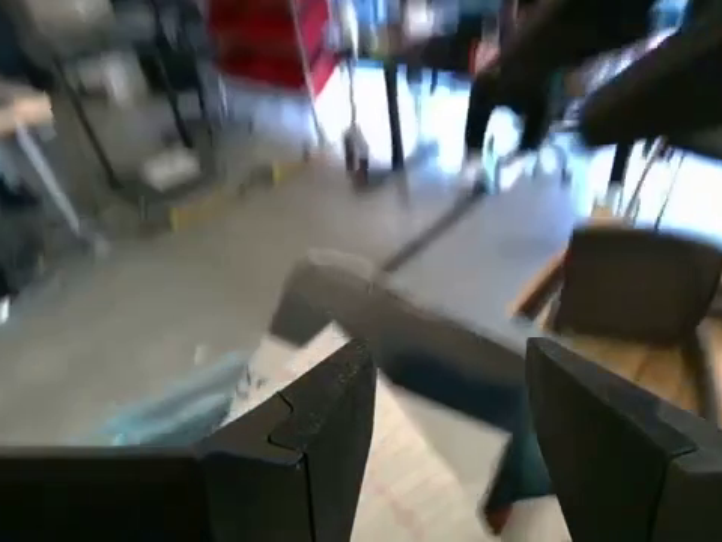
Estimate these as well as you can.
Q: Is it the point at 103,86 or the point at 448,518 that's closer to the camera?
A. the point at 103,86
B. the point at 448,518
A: B
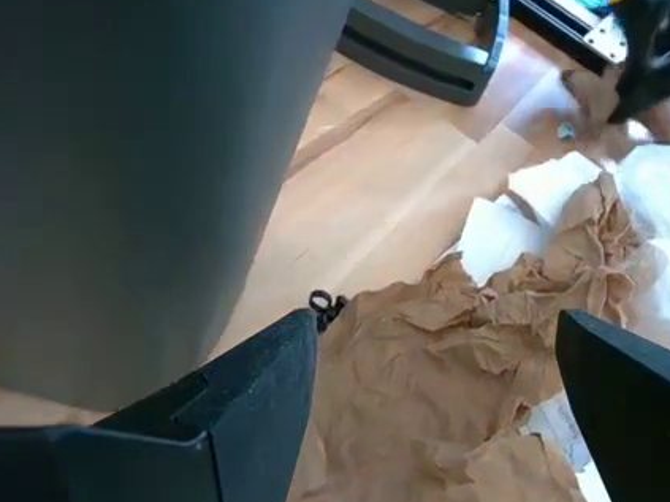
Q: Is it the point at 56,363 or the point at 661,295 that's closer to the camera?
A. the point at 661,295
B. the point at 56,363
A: B
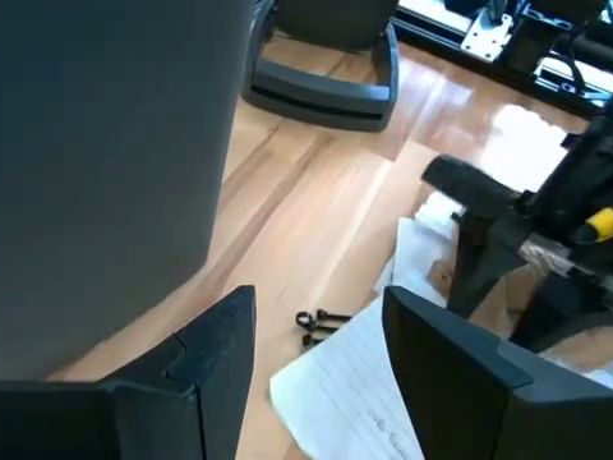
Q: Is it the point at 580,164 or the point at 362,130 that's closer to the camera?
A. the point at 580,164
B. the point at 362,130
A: A
